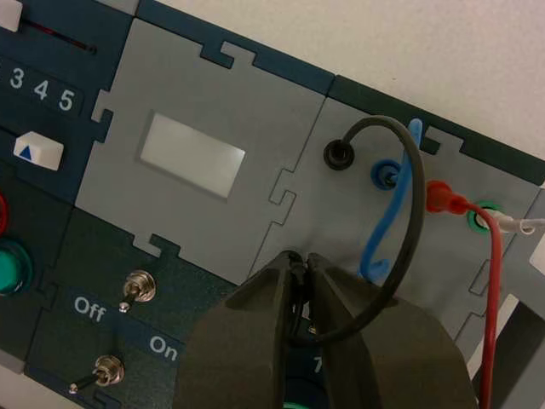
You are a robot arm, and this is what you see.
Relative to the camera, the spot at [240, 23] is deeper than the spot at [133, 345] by 5.3cm.
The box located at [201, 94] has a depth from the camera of 17.2cm.
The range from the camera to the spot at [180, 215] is 18.2cm.
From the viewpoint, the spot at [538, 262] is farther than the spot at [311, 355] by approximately 5.5cm.
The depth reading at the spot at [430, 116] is 15.6cm.
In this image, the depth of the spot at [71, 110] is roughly 18.4cm.
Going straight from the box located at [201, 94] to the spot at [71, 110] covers 7.0cm.
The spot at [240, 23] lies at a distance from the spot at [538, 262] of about 25.6cm.
